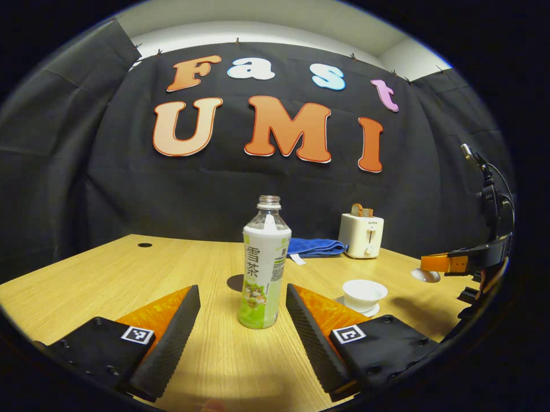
Locate the table with one point. -> x=116, y=274
